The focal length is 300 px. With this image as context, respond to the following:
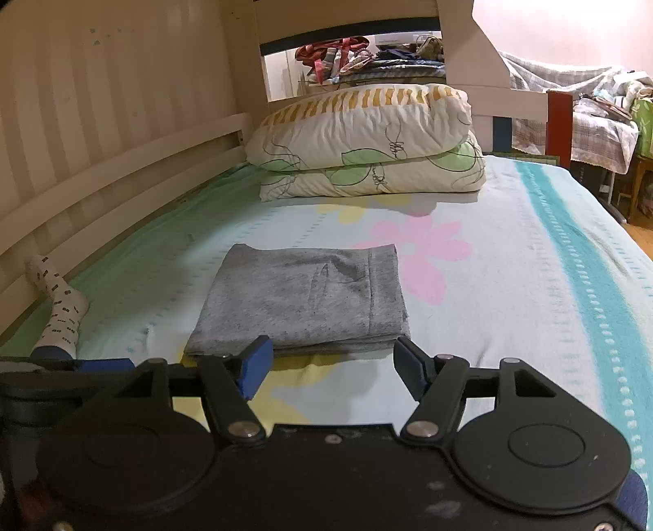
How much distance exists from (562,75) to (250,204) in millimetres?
1935

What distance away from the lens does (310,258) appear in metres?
0.489

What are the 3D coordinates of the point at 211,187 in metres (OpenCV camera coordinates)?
(-0.455, -0.302, 1.037)

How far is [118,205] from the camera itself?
72.6 cm

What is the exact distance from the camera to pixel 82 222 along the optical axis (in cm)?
61.7

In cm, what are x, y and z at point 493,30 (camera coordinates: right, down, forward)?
(98.5, -147.9, 126.1)

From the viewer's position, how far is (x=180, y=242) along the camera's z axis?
28.54 inches

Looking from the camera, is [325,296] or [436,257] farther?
[436,257]

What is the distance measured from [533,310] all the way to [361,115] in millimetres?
597

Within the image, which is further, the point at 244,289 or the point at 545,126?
the point at 545,126

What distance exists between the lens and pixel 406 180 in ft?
2.438

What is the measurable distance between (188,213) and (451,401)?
0.987 meters

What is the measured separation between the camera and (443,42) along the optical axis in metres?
0.841

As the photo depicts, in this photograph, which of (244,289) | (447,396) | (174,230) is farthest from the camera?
(174,230)

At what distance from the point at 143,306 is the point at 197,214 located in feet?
1.473

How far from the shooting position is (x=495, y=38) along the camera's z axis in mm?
1287

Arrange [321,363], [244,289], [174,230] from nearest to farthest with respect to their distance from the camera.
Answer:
[321,363] → [244,289] → [174,230]

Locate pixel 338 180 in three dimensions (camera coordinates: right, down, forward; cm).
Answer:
(0.9, -23.8, 79.8)

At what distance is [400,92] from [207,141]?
744 millimetres

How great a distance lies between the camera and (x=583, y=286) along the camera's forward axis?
0.386 m

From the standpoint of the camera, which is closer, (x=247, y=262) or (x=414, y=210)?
(x=247, y=262)

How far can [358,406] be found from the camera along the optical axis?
309 millimetres

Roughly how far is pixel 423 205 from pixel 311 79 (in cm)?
135.1
